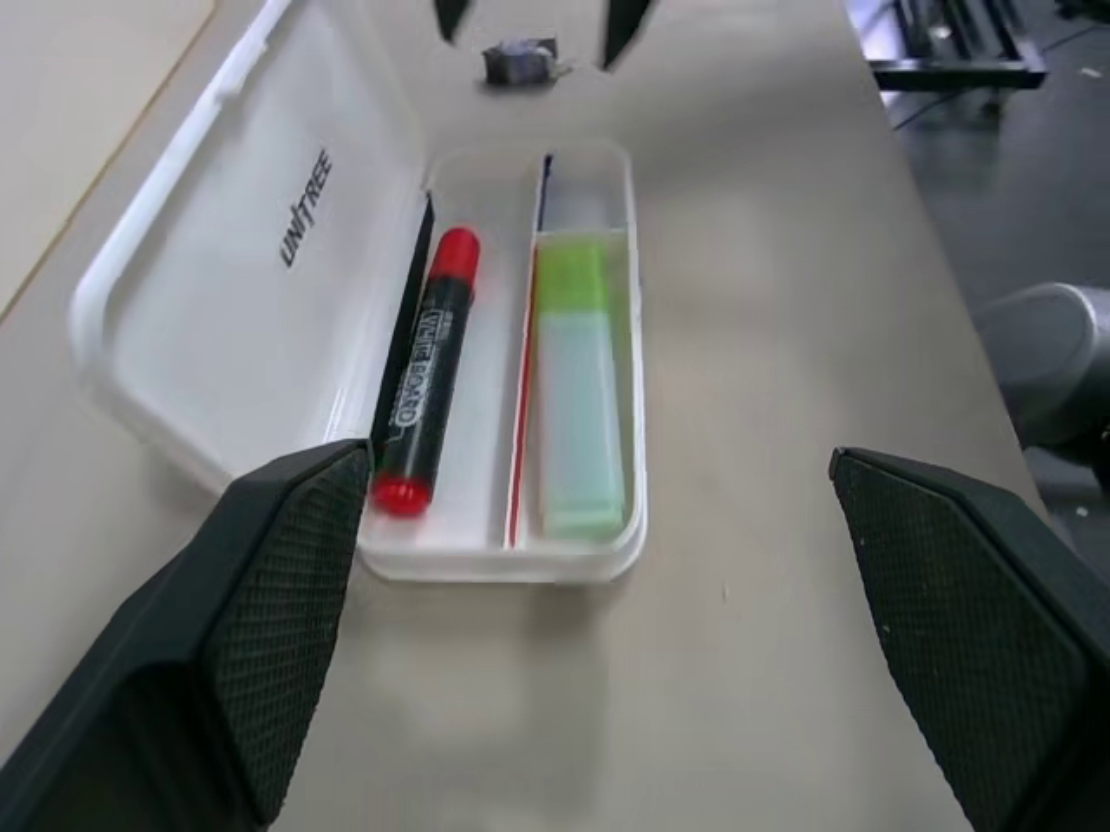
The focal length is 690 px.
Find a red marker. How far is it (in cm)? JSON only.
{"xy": [403, 489], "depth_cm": 19.5}
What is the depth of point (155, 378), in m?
0.134
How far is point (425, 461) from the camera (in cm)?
20.0
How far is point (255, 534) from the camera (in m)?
0.069
